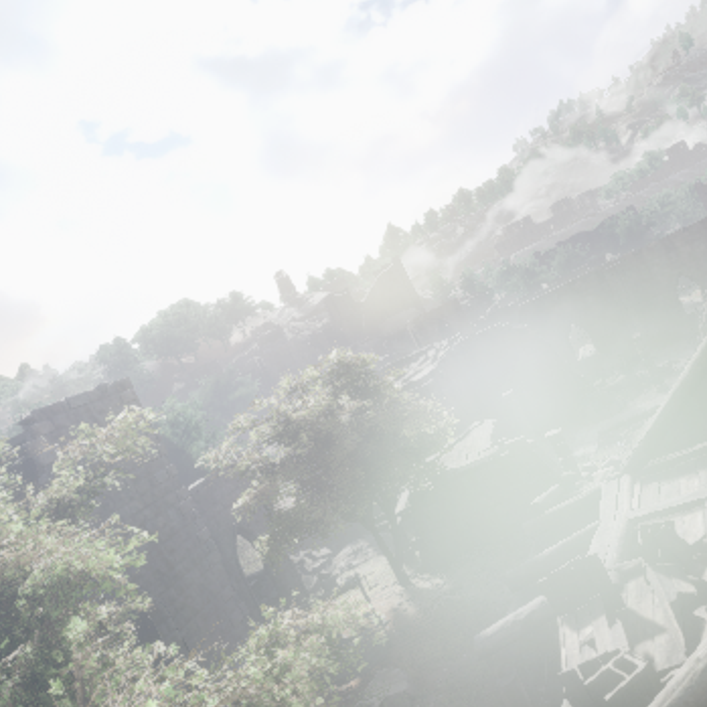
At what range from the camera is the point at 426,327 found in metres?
74.8

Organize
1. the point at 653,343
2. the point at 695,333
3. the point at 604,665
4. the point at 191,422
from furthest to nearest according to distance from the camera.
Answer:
1. the point at 653,343
2. the point at 695,333
3. the point at 191,422
4. the point at 604,665

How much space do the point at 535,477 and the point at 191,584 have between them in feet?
38.2

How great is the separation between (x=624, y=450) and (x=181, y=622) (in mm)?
18799

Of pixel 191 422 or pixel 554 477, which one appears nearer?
pixel 554 477

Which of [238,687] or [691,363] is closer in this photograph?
[238,687]

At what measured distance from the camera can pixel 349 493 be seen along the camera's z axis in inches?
750

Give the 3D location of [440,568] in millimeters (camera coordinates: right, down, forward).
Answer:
(2875, 6750, 20624)

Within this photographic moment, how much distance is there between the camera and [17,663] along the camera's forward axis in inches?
192

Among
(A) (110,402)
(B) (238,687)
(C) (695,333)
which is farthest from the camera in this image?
(C) (695,333)

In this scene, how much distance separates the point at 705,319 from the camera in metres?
34.0

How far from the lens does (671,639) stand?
808 centimetres

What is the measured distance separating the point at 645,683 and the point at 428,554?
14.4 meters

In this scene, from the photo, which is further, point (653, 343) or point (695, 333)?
point (653, 343)

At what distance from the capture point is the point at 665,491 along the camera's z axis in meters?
12.9

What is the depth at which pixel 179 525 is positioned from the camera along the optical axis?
2287 centimetres

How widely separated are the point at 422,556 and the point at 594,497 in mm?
8150

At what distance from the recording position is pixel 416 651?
54.1ft

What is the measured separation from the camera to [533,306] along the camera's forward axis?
154 feet

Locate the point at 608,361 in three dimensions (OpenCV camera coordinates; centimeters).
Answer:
(1891, 63, 4561)

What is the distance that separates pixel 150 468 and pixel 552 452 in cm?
2017

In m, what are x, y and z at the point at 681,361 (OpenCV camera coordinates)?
(19.55, 0.53, 36.19)

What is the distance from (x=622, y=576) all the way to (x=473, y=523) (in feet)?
33.9
